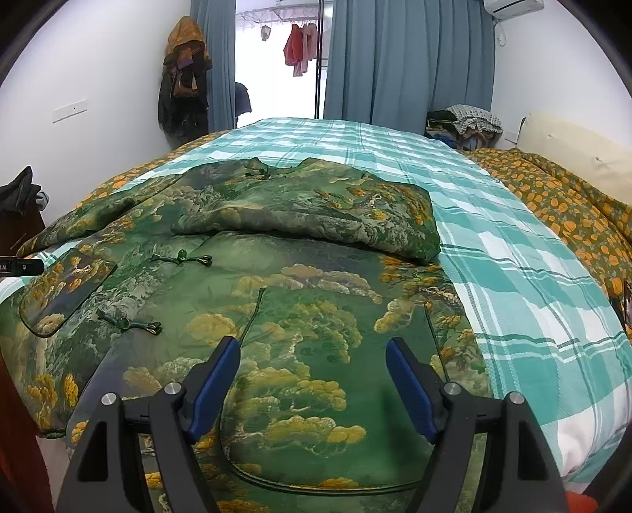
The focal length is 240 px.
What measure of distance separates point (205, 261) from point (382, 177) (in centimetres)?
49.5

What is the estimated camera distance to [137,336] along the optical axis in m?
0.155

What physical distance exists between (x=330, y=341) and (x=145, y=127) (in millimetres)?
2512

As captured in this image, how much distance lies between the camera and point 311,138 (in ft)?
2.995

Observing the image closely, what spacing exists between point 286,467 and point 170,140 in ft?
9.084

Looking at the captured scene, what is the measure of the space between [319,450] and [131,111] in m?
2.503

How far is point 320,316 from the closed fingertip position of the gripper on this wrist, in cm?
5.4

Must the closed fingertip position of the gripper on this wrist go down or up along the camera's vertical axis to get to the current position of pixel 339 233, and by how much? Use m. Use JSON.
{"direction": "up", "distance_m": 0.081}

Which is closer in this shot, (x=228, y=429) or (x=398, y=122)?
(x=228, y=429)

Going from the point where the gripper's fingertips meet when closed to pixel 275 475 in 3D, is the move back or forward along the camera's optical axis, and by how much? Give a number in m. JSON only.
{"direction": "back", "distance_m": 0.037}

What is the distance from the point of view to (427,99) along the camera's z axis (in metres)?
1.532

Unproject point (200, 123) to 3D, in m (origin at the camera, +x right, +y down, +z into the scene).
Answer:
(-1.143, -1.549, 1.989)

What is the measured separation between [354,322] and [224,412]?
0.112 metres

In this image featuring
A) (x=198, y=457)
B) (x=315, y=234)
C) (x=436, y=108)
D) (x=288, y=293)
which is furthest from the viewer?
(x=436, y=108)

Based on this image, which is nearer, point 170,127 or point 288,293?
point 288,293

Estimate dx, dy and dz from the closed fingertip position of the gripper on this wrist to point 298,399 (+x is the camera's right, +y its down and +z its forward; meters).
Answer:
(-0.008, 0.038, 0.001)

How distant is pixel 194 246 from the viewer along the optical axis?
26.6 cm

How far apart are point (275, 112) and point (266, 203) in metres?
2.820

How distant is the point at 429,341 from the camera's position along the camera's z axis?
0.171m

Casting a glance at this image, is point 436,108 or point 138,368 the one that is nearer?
point 138,368

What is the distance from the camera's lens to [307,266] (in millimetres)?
236

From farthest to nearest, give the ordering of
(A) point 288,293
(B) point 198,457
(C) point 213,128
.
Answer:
(C) point 213,128 → (A) point 288,293 → (B) point 198,457

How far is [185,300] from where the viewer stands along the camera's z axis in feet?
0.625

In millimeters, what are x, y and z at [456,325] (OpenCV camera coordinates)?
(127, 45, 182)

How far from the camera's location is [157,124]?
169.2 centimetres

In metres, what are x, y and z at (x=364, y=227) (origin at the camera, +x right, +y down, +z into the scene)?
(0.061, -0.052, 0.270)

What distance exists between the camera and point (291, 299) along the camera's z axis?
0.195 meters
